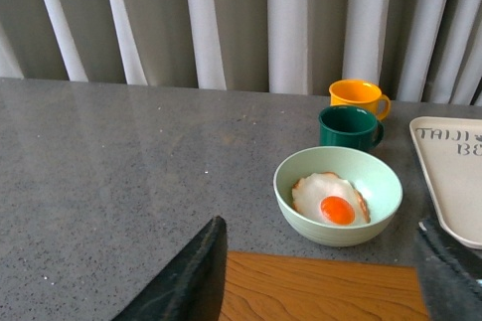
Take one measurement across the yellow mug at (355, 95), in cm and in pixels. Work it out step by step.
Physical size ≈ 9.9 cm
Edge pixels: (330, 87), (390, 106)
Apparent size = √((390 - 330)² + (106 - 87)²) = 63 px
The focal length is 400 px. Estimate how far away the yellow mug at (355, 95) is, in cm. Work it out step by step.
Distance = focal length × physical size / apparent size = 400 × 9.9 / 63 = 62.9 cm
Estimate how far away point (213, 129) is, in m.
0.605
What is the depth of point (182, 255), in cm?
8.2
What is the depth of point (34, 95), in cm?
70.0
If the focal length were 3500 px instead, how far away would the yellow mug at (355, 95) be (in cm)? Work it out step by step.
Distance = focal length × physical size / apparent size = 3500 × 9.9 / 63 = 550.0 cm
